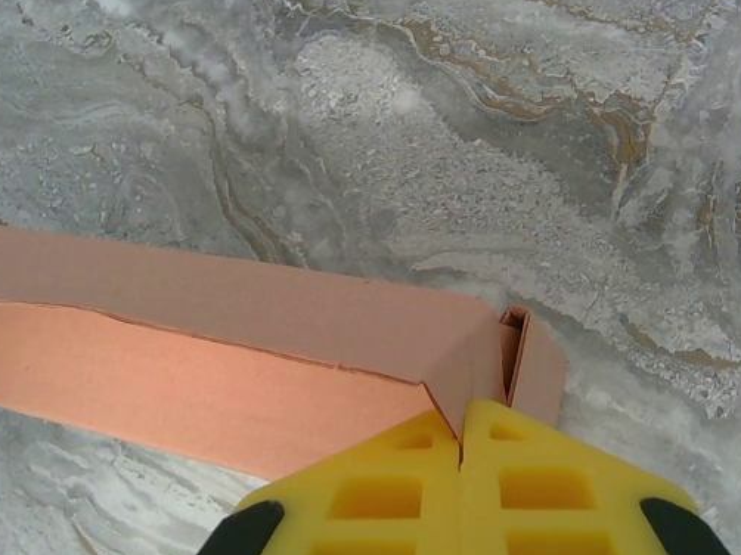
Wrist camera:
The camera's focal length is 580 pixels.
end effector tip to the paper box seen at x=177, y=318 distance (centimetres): 5.9
